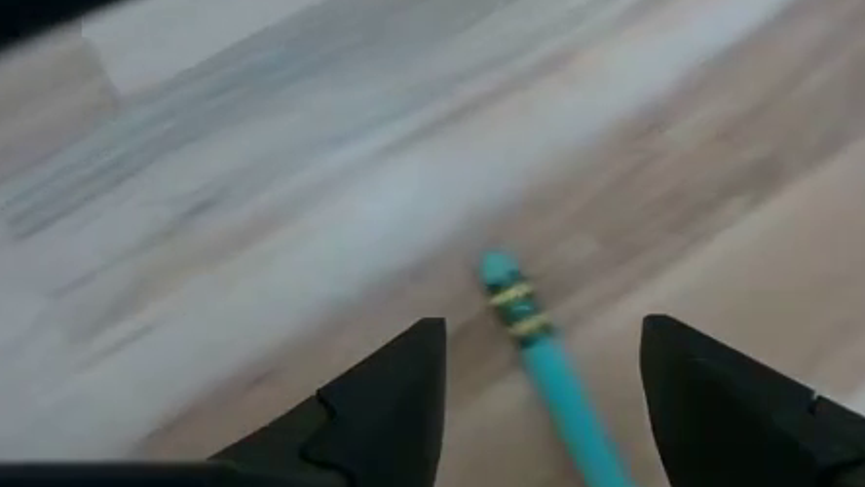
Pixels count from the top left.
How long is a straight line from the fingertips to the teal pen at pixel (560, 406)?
0.8 in
